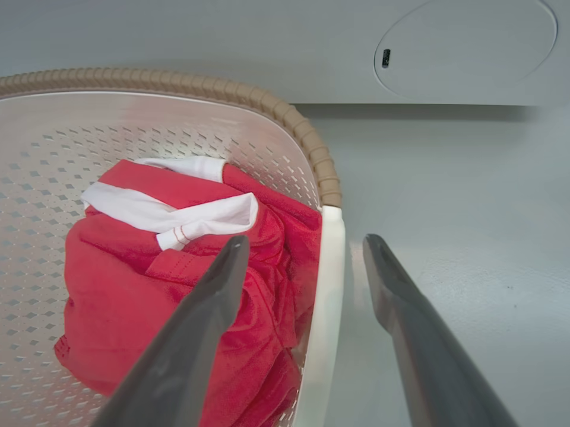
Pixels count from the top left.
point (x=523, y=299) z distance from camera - 8.0 inches
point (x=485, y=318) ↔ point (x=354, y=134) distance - 7.5 inches
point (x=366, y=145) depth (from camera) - 10.4 inches
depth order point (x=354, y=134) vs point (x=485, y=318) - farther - Point (x=354, y=134)
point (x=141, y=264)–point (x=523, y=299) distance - 10.9 inches
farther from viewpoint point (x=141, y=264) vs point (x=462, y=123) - Point (x=462, y=123)
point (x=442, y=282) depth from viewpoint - 8.9 inches
